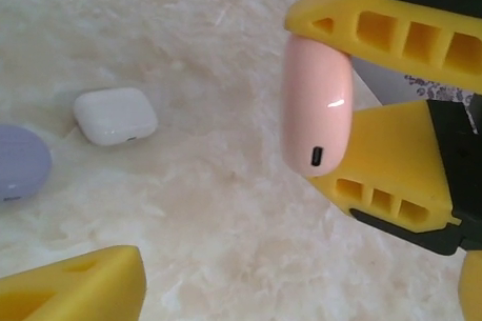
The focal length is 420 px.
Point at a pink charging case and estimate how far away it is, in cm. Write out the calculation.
Location: (317, 114)
Opposite edges: (315, 176), (318, 42)
Size in pixels = √((318 - 315)² + (176 - 42)²) = 134 px
Actual size ≈ 4.0 cm
Depth = focal length × actual size / size in pixels = 420 × 4.0 / 134 = 12.5 cm
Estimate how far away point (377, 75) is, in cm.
76.0
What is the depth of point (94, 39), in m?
0.37
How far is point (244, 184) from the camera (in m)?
0.38
